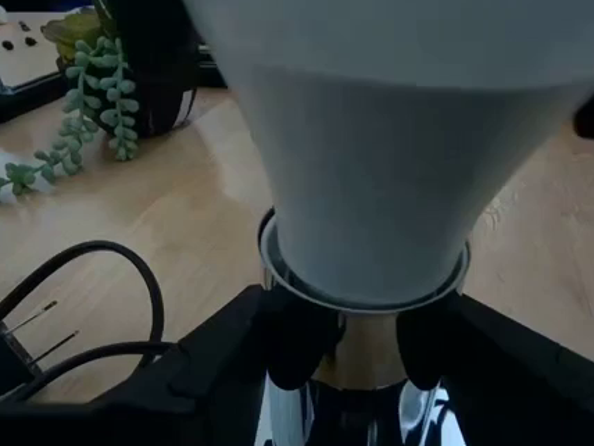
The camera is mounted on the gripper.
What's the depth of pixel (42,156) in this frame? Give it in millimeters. Around 293 mm
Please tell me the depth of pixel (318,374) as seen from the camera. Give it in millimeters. Around 92 mm
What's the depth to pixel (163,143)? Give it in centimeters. Around 33.8 cm
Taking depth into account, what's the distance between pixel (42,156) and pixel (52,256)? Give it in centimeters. Around 9.4 cm
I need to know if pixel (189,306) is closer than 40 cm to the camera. Yes
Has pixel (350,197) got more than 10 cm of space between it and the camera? No
